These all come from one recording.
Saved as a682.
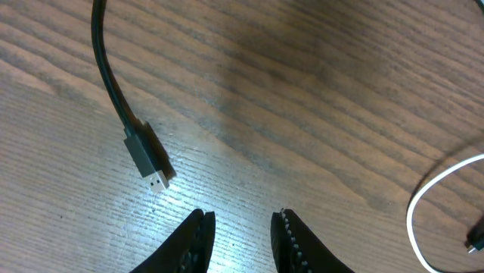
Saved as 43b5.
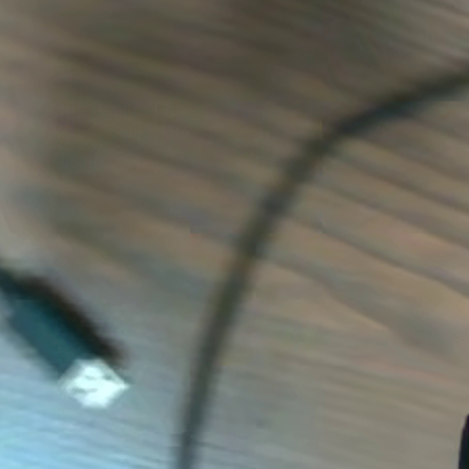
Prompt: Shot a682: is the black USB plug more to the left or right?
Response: left

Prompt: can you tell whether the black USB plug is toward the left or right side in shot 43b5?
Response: left

